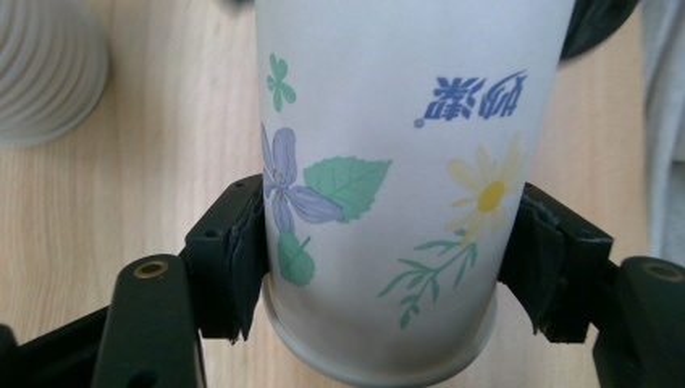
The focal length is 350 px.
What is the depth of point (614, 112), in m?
0.171
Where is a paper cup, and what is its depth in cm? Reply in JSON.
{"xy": [406, 83], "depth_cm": 5.2}
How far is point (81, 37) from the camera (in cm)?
13.8
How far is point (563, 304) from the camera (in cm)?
7.2
